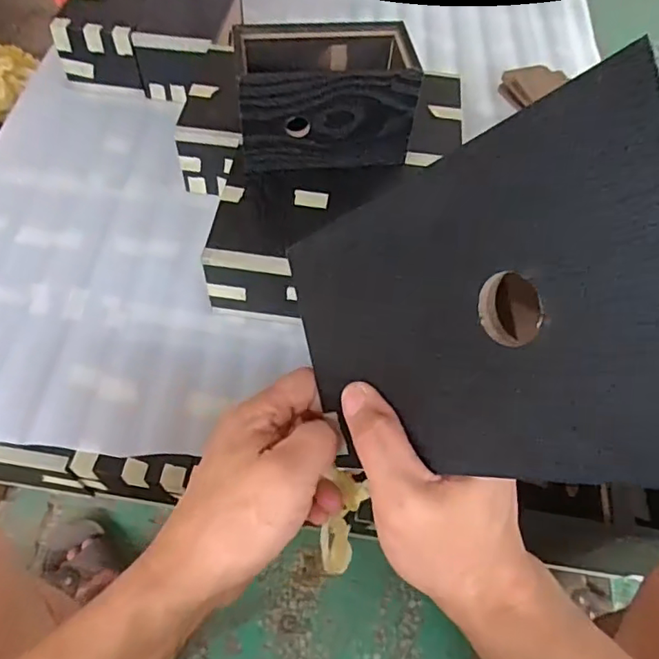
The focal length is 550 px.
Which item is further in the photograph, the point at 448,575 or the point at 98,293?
the point at 98,293

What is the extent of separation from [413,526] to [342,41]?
2.155ft

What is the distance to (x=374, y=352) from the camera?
0.279 m

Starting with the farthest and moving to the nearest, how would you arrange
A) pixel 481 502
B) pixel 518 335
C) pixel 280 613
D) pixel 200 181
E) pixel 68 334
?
pixel 200 181, pixel 280 613, pixel 68 334, pixel 481 502, pixel 518 335

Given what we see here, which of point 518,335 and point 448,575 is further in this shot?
point 448,575

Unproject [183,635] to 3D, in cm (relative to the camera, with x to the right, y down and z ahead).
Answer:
(-7.1, 14.9, 26.8)

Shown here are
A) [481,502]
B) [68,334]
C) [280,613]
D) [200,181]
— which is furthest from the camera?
[200,181]

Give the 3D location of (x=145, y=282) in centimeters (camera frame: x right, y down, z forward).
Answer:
(-25.2, -6.4, 75.3)

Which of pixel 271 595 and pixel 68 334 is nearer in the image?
pixel 68 334

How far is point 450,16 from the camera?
1232 millimetres

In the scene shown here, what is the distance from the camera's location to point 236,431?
298mm

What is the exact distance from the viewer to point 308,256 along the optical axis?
31.3 cm

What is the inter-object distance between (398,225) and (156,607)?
20.9 cm

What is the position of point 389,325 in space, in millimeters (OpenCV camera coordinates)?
(29, -2, 267)

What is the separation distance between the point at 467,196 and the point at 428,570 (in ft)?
0.552

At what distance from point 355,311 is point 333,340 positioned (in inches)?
1.09

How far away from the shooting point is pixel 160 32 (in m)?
0.927

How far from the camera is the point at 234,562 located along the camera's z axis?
0.260 metres

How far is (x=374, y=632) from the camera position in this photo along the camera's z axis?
0.777 meters

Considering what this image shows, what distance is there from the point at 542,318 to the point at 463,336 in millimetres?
41

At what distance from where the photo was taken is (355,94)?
66.2cm

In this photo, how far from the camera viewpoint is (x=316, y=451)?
0.920ft

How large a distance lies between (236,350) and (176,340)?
0.082 m
